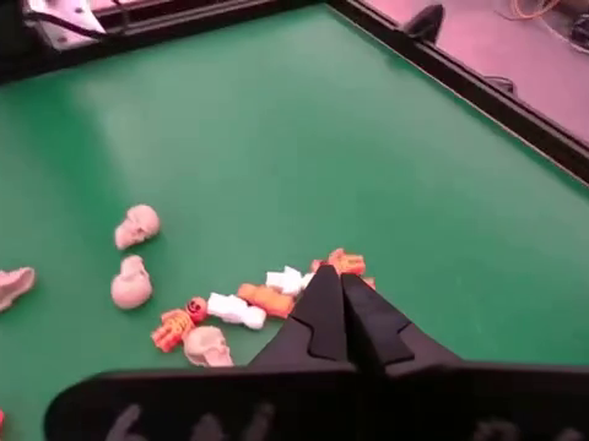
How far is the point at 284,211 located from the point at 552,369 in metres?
0.265

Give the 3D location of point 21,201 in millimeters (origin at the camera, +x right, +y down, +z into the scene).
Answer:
(-198, -14, 290)

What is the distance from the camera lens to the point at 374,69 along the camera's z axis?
0.427 meters

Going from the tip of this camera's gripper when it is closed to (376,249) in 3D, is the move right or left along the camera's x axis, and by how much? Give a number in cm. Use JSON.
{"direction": "right", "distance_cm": 4.6}

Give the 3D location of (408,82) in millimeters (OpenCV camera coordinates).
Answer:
(119, -144, 416)

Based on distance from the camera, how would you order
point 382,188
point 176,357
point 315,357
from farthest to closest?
point 382,188 → point 176,357 → point 315,357

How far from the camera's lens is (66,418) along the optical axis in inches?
1.48

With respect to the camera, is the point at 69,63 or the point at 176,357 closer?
the point at 176,357

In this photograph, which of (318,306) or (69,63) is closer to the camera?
(318,306)

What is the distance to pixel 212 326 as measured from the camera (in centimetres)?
24.0

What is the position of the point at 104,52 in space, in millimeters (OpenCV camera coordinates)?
(-193, -172, 407)

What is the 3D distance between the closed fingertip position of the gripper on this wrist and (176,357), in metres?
0.155

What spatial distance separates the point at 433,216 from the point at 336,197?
7.5 cm

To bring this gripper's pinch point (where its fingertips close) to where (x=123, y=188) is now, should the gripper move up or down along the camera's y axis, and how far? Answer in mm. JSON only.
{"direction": "up", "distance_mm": 43}

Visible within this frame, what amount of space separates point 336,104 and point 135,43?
0.223 meters

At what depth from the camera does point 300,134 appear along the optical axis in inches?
13.91

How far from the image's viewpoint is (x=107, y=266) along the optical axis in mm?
262

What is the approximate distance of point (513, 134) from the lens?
0.370 metres

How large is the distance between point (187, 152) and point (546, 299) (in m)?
0.287

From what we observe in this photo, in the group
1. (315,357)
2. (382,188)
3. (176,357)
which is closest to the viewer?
(315,357)

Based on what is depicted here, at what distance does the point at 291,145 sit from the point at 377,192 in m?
0.085

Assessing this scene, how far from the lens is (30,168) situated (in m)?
0.309

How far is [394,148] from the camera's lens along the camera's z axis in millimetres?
349

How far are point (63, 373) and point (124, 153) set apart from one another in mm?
175

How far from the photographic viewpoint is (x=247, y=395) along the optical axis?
36 mm

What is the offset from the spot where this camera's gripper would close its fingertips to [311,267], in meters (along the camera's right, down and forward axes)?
(-0.001, 0.013, 0.159)
